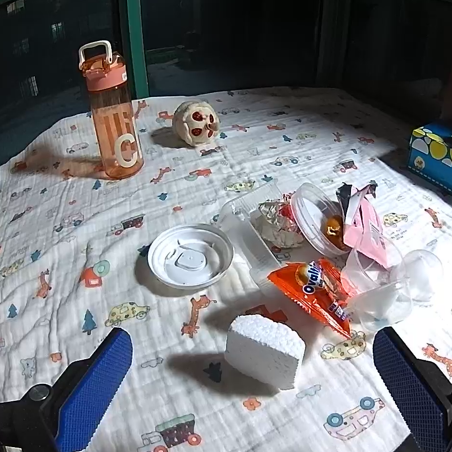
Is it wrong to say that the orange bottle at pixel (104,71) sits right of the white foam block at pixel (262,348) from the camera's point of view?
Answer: yes
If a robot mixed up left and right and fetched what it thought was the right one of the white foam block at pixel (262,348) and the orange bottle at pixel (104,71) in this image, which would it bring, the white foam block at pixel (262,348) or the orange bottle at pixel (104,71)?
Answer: the orange bottle
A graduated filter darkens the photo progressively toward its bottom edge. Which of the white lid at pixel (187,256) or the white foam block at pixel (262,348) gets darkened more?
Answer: the white foam block
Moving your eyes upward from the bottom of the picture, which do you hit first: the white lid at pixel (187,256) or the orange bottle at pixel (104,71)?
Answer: the white lid
